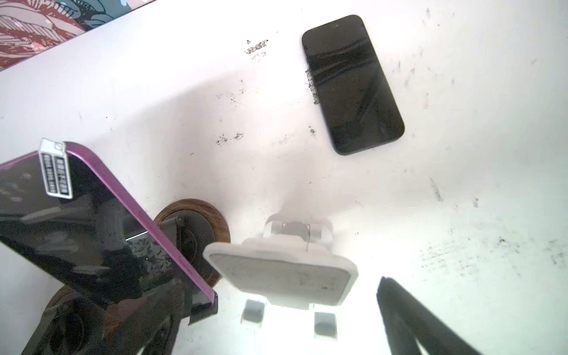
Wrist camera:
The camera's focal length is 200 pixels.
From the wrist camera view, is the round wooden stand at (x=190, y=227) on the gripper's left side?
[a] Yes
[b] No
[a]
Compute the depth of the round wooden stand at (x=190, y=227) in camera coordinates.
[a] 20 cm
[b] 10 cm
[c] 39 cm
[a]
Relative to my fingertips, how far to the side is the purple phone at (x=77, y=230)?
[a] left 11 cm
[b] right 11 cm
[a]
